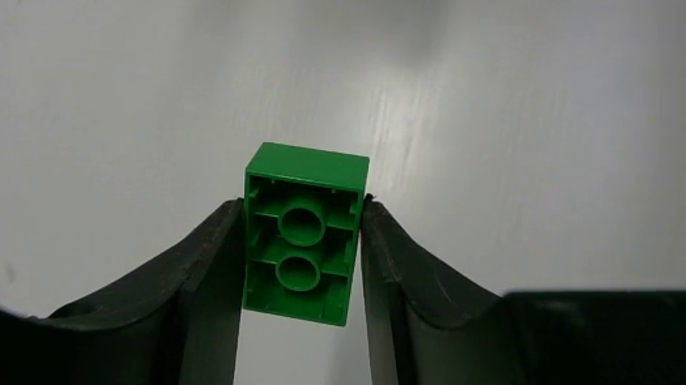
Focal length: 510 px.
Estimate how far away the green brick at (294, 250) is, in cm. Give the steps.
Real span ~ 4.8 cm
Edge pixels: (286, 315), (309, 149)
Span in the image = sqrt((309 - 286)**2 + (315 - 149)**2) = 168 px
Distance = focal length * real span / span in the image = 510 * 4.8 / 168 = 14.6 cm
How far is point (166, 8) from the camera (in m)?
0.402
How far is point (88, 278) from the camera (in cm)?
36.5
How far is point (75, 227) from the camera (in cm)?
37.5
